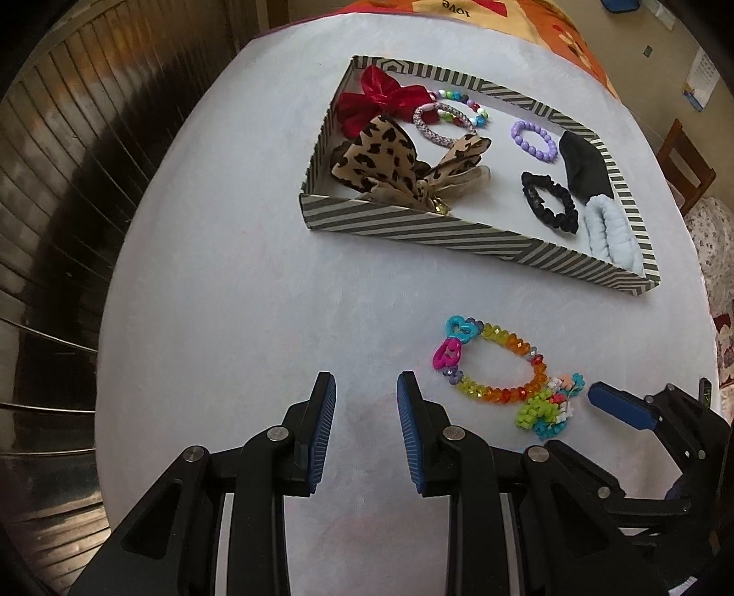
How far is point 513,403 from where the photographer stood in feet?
0.517

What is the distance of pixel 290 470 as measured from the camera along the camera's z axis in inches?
2.66

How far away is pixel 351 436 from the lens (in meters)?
0.146

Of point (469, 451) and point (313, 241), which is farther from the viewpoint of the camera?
point (313, 241)

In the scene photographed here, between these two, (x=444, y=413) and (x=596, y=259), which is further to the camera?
(x=596, y=259)

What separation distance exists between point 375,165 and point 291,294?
0.089 meters

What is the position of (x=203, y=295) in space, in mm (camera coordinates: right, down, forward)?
(-107, -8, 162)

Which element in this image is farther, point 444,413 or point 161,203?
point 161,203

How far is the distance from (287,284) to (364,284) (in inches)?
1.85

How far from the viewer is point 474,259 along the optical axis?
0.185 m

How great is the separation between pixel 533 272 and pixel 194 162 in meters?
0.301

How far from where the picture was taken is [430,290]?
17.5 cm

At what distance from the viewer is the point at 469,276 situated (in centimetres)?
18.0

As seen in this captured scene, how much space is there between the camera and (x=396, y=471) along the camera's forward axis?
0.141 m

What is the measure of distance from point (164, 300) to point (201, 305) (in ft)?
0.109

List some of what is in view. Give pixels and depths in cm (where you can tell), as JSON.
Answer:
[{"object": "white cloth", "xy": [229, 284], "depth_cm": 16.5}, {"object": "cream wall", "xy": [661, 32]}]

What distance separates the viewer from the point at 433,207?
18.0cm

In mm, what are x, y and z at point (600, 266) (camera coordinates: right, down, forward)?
(179, -32, 160)
